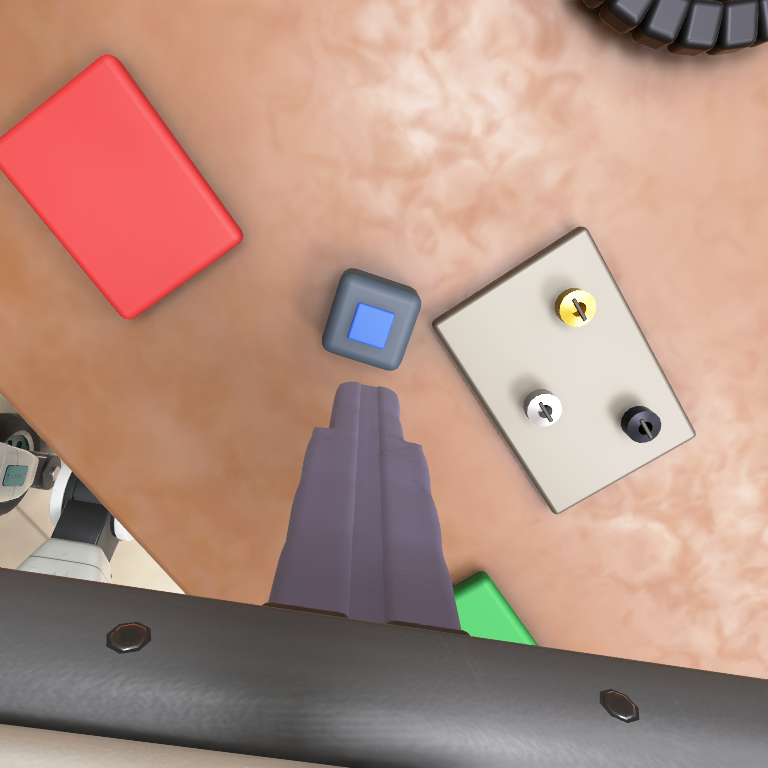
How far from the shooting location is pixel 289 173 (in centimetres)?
37.8

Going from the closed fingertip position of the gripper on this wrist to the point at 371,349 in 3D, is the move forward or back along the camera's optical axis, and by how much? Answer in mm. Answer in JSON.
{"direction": "forward", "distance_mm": 168}

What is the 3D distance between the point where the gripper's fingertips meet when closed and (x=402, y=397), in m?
0.220

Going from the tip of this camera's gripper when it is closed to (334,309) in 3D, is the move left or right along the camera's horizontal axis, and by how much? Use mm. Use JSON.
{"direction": "left", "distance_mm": 24}

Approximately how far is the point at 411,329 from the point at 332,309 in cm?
5.2

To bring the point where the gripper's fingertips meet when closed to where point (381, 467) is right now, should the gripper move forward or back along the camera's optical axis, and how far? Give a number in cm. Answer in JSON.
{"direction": "back", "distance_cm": 6.5}

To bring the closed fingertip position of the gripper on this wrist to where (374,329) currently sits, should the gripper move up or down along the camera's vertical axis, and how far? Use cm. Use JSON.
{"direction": "up", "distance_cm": 4.6}

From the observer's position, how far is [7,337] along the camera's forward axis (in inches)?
16.02

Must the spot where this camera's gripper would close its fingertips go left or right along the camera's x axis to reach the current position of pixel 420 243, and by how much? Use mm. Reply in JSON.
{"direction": "right", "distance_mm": 32}

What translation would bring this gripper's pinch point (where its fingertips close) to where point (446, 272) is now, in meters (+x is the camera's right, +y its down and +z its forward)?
(0.050, -0.088, 0.192)

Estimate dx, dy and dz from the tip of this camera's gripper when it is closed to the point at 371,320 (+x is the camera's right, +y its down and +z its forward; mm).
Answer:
(0, -51, 159)

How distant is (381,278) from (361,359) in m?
0.055

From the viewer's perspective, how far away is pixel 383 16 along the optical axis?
0.352 meters

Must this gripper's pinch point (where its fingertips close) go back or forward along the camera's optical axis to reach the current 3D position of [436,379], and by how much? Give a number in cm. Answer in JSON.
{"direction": "forward", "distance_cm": 21.6}

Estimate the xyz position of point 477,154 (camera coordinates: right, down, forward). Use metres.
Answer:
(0.060, -0.148, 0.377)

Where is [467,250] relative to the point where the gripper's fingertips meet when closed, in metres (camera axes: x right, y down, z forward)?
(0.064, -0.102, 0.188)

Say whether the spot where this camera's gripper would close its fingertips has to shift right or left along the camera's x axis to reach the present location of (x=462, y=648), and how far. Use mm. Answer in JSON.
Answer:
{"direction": "right", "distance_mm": 18}

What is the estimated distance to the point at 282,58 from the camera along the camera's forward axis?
0.358 m

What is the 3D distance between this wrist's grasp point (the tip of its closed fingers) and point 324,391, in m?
0.219

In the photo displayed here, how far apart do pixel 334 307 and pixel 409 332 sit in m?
0.051
